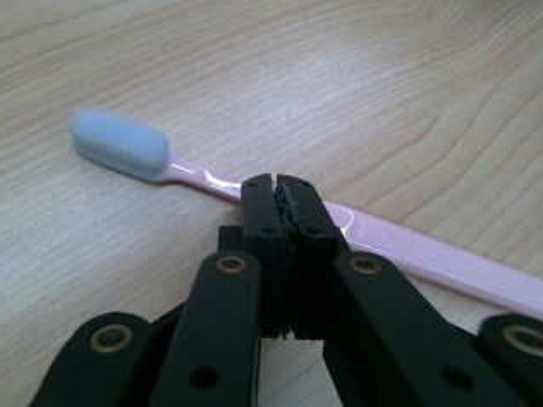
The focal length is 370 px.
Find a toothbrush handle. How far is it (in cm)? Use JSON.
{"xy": [428, 258], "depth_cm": 11.7}
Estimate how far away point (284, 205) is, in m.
0.09
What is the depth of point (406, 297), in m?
0.06
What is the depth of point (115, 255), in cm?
10.3
